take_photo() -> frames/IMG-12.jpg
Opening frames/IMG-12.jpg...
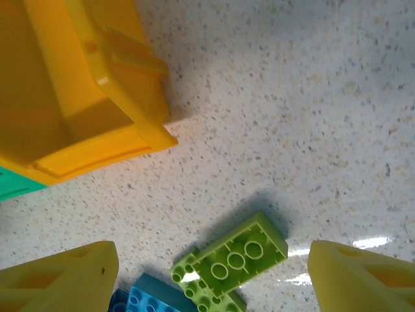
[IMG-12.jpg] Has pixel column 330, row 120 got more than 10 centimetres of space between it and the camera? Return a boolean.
True
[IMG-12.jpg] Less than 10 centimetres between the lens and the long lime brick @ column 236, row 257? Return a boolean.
False
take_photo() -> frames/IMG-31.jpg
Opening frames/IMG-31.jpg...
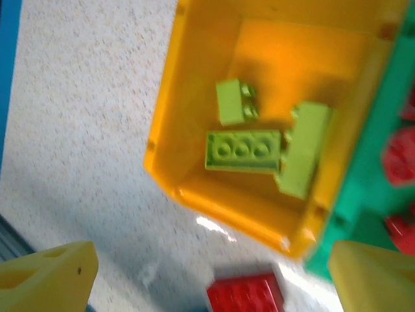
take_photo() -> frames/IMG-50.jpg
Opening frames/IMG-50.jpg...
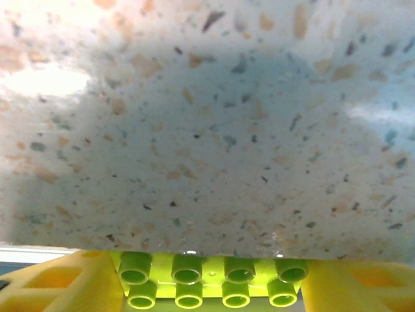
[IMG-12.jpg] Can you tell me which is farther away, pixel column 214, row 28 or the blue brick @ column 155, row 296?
The blue brick @ column 155, row 296.
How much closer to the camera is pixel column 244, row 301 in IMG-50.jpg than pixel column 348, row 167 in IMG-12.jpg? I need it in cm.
7.8 centimetres.
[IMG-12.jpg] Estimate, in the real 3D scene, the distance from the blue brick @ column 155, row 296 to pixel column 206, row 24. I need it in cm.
21.7 centimetres.
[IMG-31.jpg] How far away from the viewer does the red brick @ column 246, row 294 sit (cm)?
21.8 centimetres.
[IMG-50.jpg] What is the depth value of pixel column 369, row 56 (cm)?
3.6 centimetres.
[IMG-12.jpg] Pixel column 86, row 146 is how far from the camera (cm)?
17.1 centimetres.
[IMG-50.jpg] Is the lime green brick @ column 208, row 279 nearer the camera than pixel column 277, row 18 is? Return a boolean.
False
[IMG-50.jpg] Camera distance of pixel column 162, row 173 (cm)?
4.8 centimetres.
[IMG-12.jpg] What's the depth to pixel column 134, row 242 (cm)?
23.1 centimetres.
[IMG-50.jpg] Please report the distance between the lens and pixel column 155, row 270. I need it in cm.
8.3 centimetres.
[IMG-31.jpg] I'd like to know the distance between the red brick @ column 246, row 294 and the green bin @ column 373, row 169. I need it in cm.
15.8 centimetres.
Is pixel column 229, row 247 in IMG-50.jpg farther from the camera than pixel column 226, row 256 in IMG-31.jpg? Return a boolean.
False
